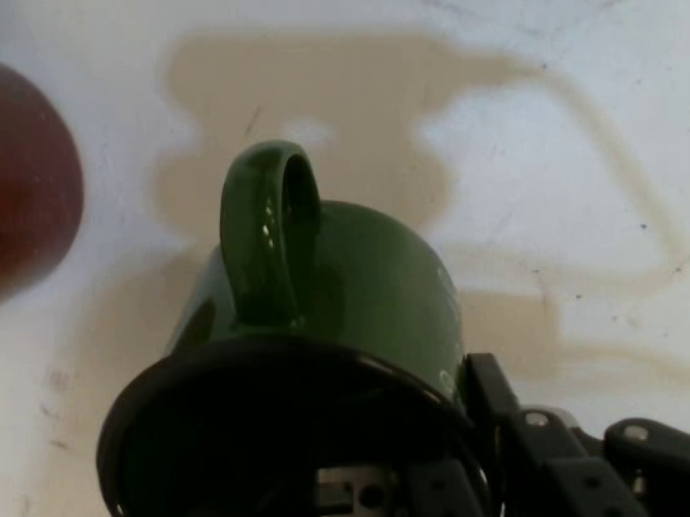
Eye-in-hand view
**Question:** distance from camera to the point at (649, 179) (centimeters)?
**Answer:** Measured from the camera, the point at (649, 179) is 26.6 cm away.

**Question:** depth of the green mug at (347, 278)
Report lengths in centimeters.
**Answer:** The z-distance from the camera to the green mug at (347, 278) is 16.0 cm.

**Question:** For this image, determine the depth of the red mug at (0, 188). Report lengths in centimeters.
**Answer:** The red mug at (0, 188) lies at roughly 20.6 cm from the camera.

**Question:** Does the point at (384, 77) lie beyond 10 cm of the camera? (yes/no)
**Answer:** Yes.

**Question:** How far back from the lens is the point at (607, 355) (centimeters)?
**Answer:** The distance between the lens and the point at (607, 355) is 27.8 cm.

